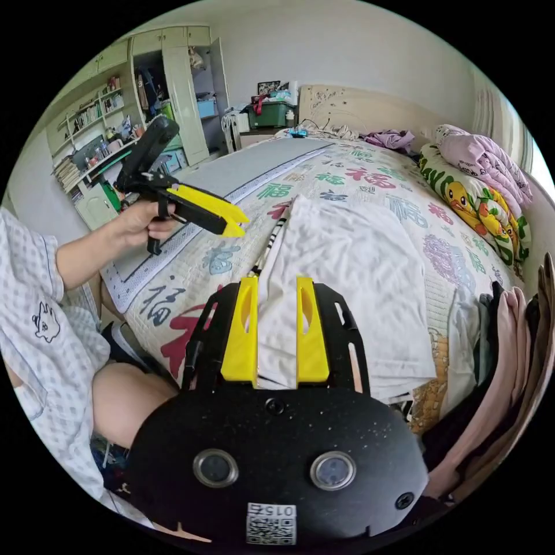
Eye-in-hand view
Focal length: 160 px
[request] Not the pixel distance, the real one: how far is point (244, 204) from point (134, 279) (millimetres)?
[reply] 432 mm.
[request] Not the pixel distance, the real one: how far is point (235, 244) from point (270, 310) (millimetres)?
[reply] 222 mm.
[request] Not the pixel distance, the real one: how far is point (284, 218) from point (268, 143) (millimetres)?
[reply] 1332 mm.
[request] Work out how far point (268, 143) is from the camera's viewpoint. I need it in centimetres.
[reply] 120.7 cm.
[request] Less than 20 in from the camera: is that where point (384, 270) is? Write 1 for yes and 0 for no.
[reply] 1
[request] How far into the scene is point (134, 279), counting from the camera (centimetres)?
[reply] 37.0 cm.
